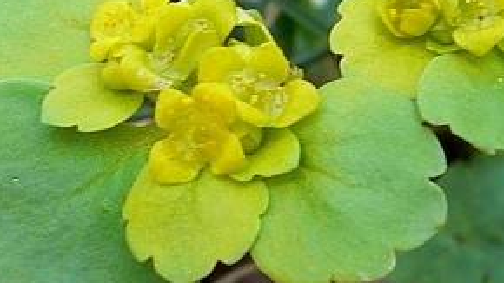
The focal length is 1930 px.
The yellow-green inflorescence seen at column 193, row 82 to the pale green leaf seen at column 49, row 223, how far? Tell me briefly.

Best guess: 1.2 cm.

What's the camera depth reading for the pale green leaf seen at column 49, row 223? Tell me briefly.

Around 10.8 cm.

